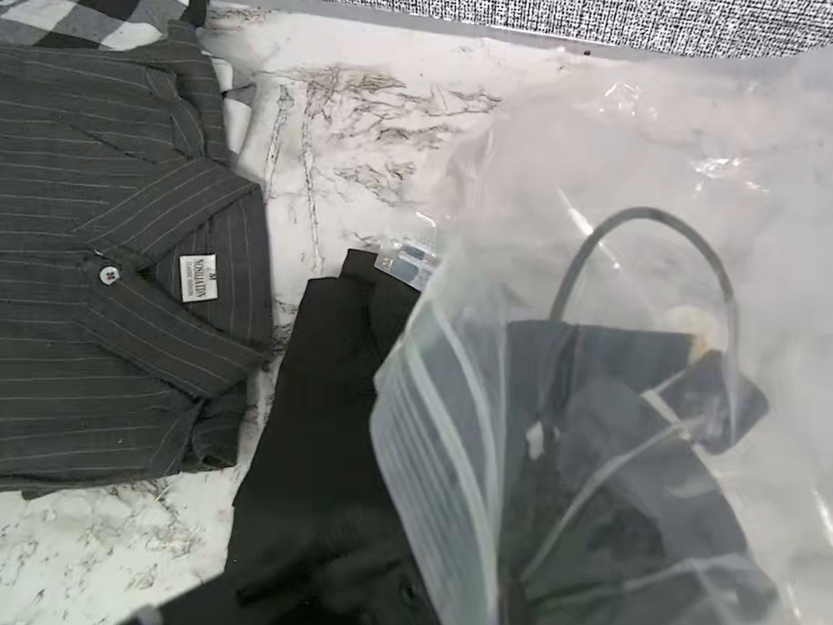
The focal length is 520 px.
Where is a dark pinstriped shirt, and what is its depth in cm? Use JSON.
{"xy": [20, 178], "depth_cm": 35.5}
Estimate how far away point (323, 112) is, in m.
0.46
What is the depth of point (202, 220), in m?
0.38
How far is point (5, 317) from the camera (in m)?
0.32
